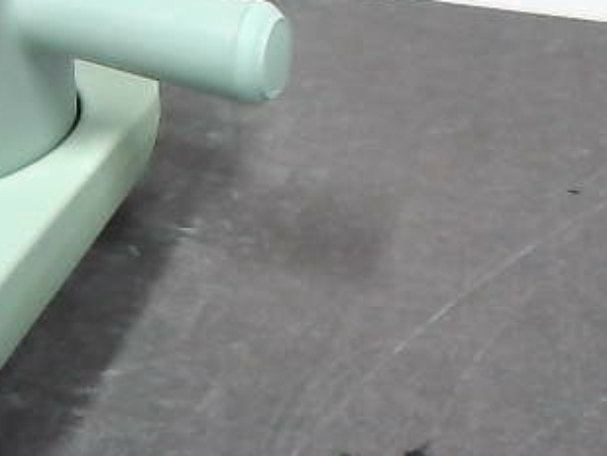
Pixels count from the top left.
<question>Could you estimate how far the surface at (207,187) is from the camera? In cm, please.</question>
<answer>about 42.6 cm</answer>
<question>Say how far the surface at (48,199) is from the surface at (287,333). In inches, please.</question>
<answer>about 3.9 in</answer>
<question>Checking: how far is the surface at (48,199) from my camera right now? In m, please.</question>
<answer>about 0.299 m</answer>
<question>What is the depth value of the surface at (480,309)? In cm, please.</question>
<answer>about 35.4 cm</answer>
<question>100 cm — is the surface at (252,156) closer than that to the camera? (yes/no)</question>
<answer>yes</answer>
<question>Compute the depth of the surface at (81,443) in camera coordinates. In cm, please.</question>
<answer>about 28.2 cm</answer>
